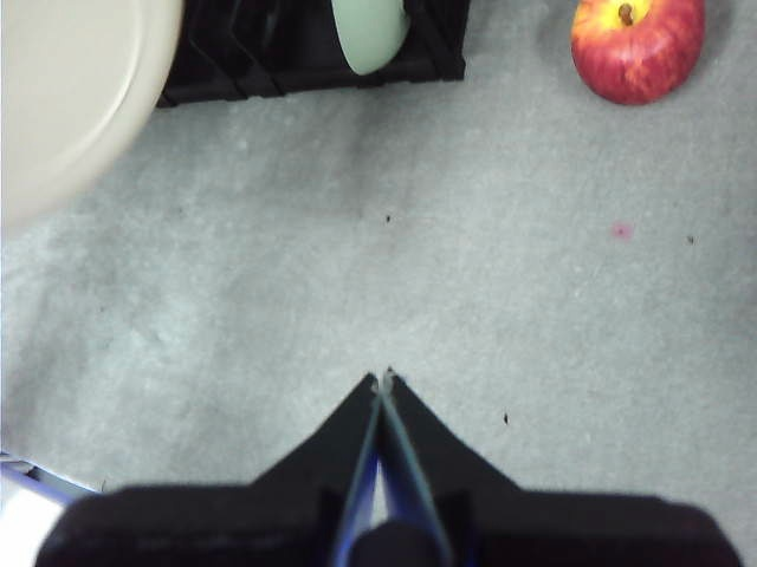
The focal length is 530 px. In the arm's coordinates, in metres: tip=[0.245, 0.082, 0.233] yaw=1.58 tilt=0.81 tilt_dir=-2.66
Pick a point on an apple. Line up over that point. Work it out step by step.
Apple: pixel (636, 47)
Going straight down, the gripper lands at: (548, 447)
Offset right in the picture ~ 0.074 m
Offset up in the picture ~ 0.201 m
Picture right, in the arm's axes = (cos(yaw), sin(yaw)) = (cos(1.58), sin(1.58)) = (-0.009, 1.000)
Picture up, in the arm's axes = (-sin(yaw), cos(yaw)) = (-1.000, -0.009)
Move = offset right * picture right + offset up * picture up = 0.074 * (-0.009, 1.000) + 0.201 * (-1.000, -0.009) = (-0.202, 0.072) m
Target = tip + move = (0.245, 0.082) + (-0.202, 0.072) = (0.043, 0.154) m
Length of the move = sqrt((-0.202)**2 + 0.072**2) = 0.214 m
Lined up before the move (within 0.02 m)? 0.214 >= 0.02, so no
